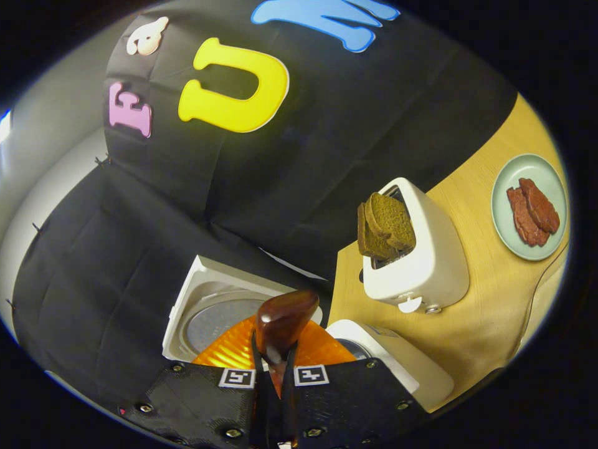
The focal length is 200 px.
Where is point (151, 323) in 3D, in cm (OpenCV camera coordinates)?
(-57.5, 46.1, 54.7)

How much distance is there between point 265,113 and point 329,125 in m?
0.153

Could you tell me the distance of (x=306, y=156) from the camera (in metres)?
0.467

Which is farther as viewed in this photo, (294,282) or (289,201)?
(294,282)

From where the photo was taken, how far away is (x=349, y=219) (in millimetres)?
581

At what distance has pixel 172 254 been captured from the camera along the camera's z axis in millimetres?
728

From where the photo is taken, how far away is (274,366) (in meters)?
0.089

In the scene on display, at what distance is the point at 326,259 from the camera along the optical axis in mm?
711

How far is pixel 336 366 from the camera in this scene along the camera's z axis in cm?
6.6

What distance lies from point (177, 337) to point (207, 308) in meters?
0.077

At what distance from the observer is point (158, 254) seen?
0.716 metres

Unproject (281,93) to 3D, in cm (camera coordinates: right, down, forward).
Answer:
(-2.5, -32.8, 35.2)

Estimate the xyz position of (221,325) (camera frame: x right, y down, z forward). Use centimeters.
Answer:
(-9.7, 15.0, 21.7)

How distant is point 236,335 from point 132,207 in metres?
0.898

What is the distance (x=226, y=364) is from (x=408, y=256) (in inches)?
9.38

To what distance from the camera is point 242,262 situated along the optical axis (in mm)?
714

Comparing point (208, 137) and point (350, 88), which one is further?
point (208, 137)

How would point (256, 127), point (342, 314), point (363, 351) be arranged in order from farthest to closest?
point (342, 314) > point (256, 127) > point (363, 351)

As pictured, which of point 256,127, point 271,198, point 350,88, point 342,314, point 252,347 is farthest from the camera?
point 271,198

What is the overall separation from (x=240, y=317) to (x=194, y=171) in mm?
540

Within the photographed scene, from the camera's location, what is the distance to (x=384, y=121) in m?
0.351

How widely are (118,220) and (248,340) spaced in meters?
1.004

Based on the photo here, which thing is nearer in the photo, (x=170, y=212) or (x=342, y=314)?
(x=342, y=314)
